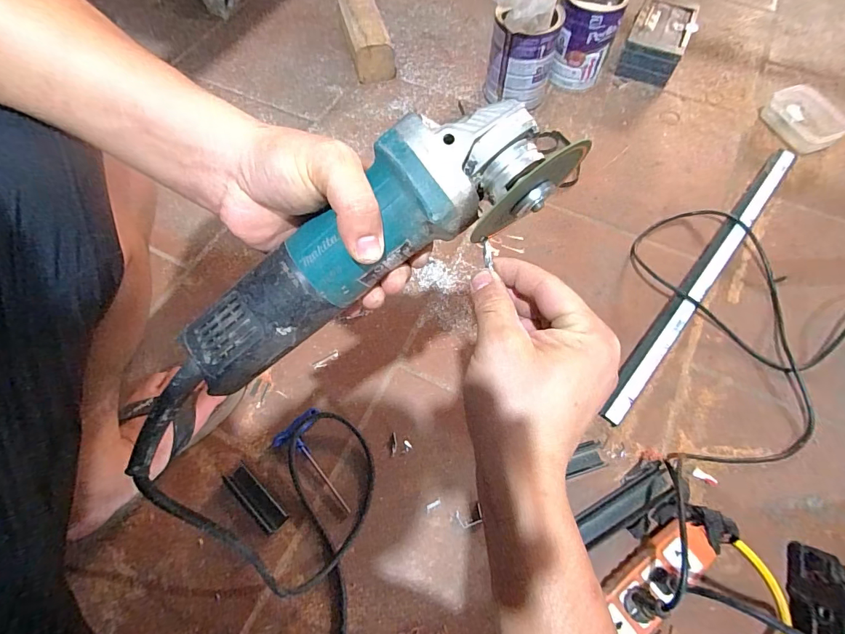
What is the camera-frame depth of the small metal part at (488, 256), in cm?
28.6
